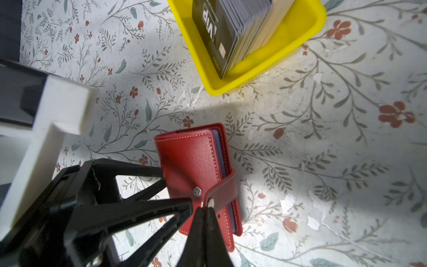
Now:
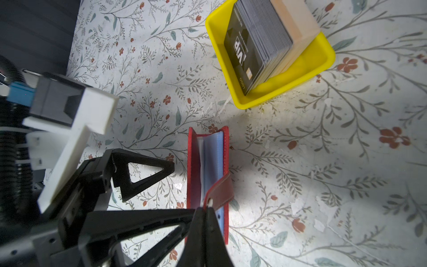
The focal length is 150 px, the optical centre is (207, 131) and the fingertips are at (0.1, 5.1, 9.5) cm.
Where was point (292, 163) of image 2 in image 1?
[280, 155]
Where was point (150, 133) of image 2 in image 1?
[119, 133]
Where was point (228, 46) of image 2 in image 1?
[197, 19]
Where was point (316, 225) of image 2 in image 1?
[309, 223]
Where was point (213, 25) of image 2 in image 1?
out of view
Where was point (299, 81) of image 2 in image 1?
[283, 53]
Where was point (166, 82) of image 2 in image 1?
[130, 71]
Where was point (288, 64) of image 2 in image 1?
[269, 34]
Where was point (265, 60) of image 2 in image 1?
[239, 29]
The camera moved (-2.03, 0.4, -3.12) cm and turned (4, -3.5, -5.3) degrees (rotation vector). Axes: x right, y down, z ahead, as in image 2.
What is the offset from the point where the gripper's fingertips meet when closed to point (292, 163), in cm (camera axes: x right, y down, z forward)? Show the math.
In image 1: (280, 155)
Lens distortion: small
Without the rotation = (280, 155) rotated by (-4, 3.5, 5.3) degrees = (290, 174)
Parallax in y = 174 - 163 = 11 px
Pixels from centre = 174 - 131 = 43 px
Depth = (focal length * move down - pixels from centre * move ahead) / parallax = (150 * 0.4 - 43 * (-3.12)) / 11 = (60 - (-134.16)) / 11 = 194.16 / 11 = 17.7 cm
Right of the camera: about 10.2 cm
Down from the camera: about 3.6 cm
From the fingertips = (right, down, depth) - fingertips = (10.2, 3.6, 17.7) - (0.1, 5.1, 9.5) = (10.1, -1.5, 8.2) cm
Between the fingers? no
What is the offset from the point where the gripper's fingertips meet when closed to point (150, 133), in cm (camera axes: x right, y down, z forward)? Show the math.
In image 1: (119, 133)
Lens distortion: small
Without the rotation = (119, 133) rotated by (-4, 3.5, 5.3) degrees = (130, 136)
Parallax in x = 130 - 150 = -20 px
Pixels from centre = 130 - 207 = -77 px
Depth = (focal length * move right - pixels from centre * move ahead) / parallax = (150 * (-2.03) - (-77) * (-3.12)) / (-20) = (-304.5 - 240.24) / (-20) = -544.74 / (-20) = 27.2 cm
Right of the camera = (x - centre x) * depth / focal length = (150 - 207) * 27.2 / 150 = -10.3 cm
Down from the camera = (y - centre y) * depth / focal length = (133 - 131) * 27.2 / 150 = 0.4 cm
From the fingertips = (right, down, depth) - fingertips = (-10.3, 0.4, 27.2) - (0.1, 5.1, 9.5) = (-10.4, -4.7, 17.7) cm
Between the fingers? no
